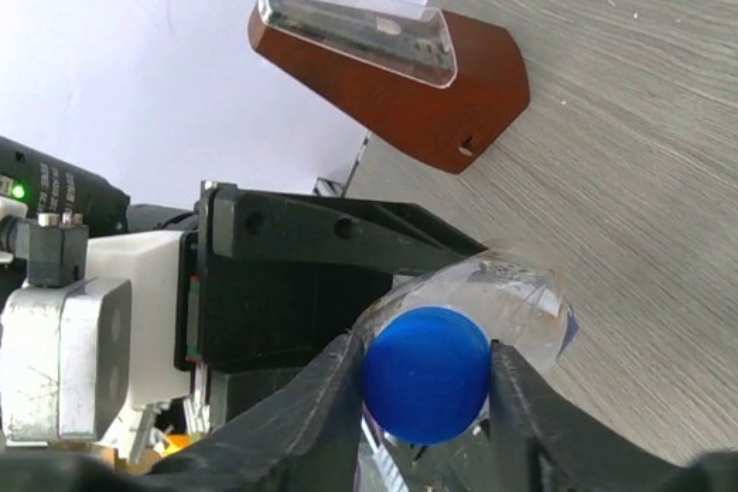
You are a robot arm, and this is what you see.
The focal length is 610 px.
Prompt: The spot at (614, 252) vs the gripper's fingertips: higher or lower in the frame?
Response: Higher.

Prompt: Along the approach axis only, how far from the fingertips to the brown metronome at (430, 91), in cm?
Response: About 31.3 cm.

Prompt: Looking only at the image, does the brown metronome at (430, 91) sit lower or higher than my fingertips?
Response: Higher.

